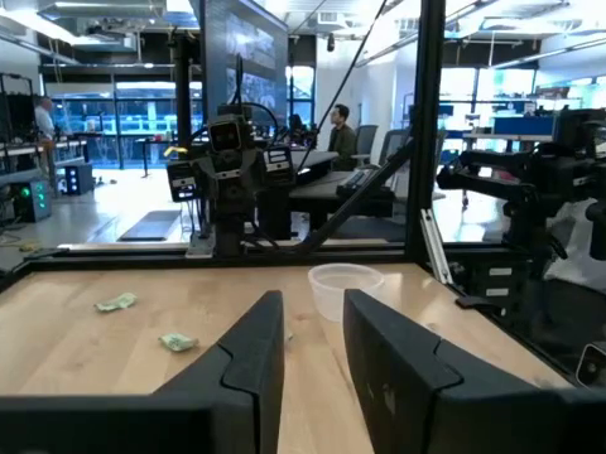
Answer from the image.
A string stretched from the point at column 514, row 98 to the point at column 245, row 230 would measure 5416 mm.
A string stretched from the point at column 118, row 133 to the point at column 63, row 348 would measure 5383 mm.
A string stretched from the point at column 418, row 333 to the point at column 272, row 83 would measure 1700 mm.
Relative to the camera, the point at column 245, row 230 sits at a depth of 823 mm.
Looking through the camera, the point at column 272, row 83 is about 1662 mm away.
